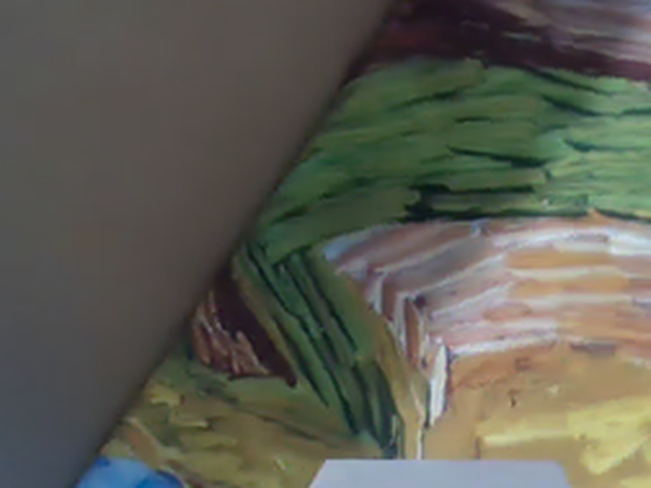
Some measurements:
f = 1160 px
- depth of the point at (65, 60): 38.6 cm
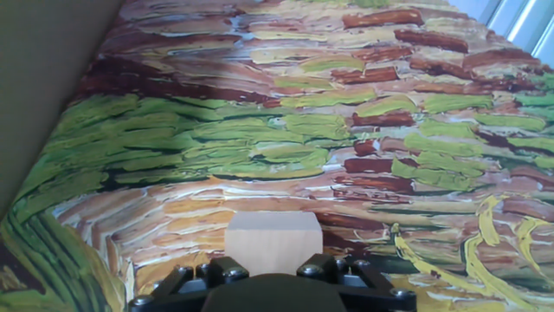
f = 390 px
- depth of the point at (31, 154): 28.5 cm
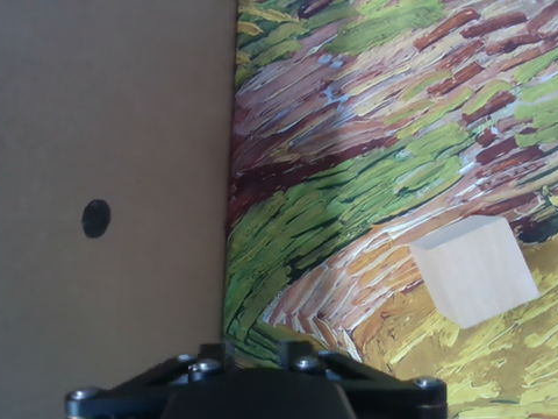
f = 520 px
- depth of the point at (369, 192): 42.6 cm
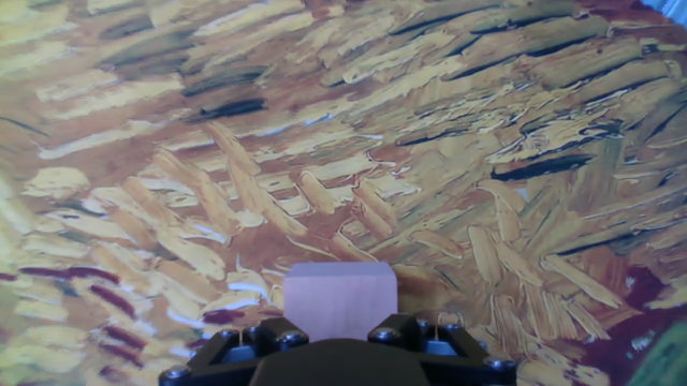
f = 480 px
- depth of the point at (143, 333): 29.8 cm
